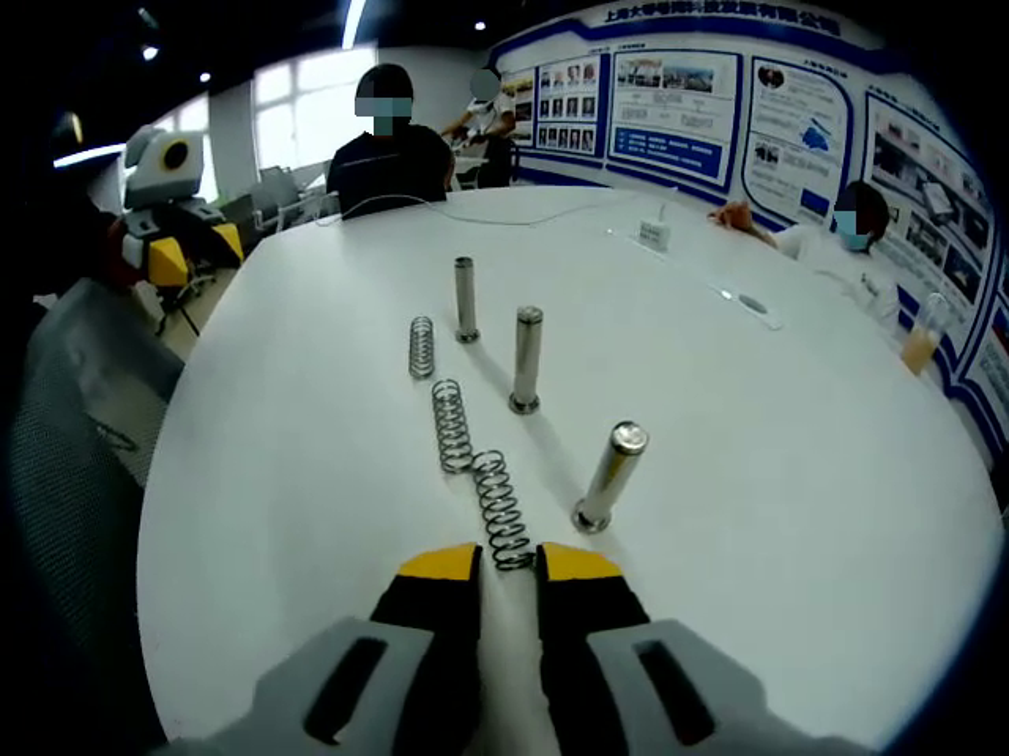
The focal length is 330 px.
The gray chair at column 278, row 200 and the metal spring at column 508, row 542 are 233.6 centimetres apart.
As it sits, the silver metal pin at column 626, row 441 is 5.9 centimetres tall.
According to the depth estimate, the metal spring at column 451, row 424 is 17.0 centimetres from the camera.
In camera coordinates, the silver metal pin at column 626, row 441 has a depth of 9.1 centimetres.
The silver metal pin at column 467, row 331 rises 5.7 centimetres from the table.
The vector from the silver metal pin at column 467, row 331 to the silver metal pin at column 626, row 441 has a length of 15.4 centimetres.
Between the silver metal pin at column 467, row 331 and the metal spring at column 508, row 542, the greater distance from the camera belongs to the silver metal pin.
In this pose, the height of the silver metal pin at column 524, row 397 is 5.8 centimetres.
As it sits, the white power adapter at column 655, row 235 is 4.1 centimetres tall.
